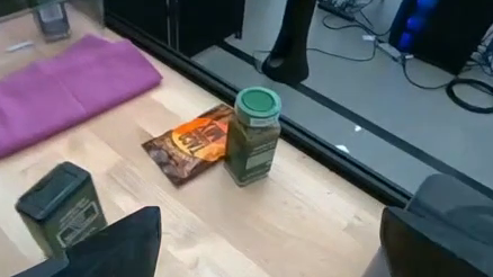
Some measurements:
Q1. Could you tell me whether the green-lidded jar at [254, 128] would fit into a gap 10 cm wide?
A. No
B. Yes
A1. B

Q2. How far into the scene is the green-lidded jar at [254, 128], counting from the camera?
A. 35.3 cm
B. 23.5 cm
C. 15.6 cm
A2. A

